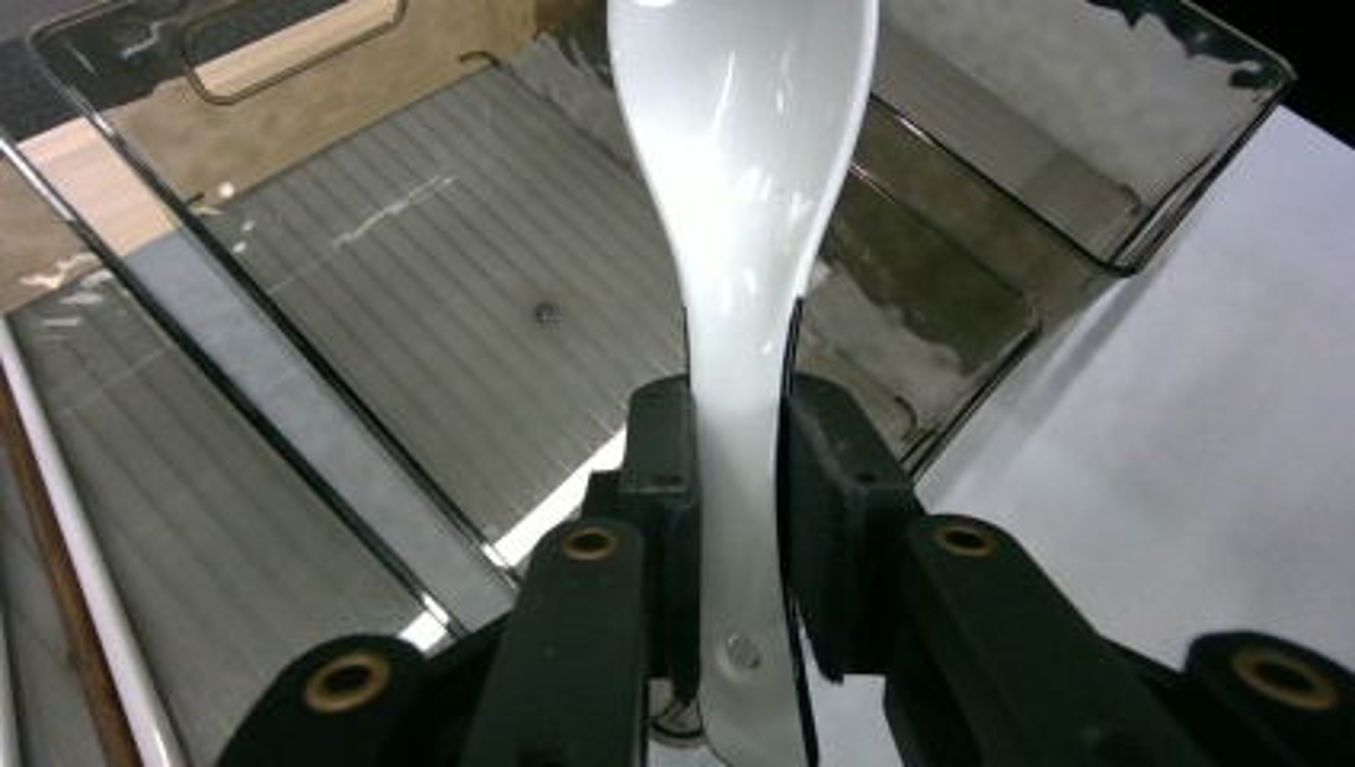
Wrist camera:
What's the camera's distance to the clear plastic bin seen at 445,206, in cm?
27.6
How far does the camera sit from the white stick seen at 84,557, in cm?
20.2
